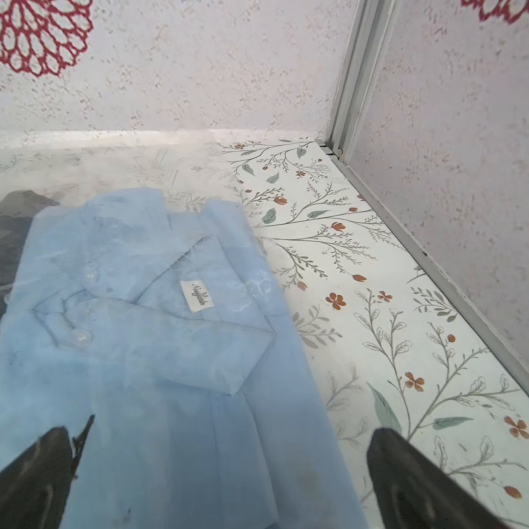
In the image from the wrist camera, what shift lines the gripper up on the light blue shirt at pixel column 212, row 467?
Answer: Left by 0.6 cm, down by 8.1 cm.
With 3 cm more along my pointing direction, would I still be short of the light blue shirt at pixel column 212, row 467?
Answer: Yep.
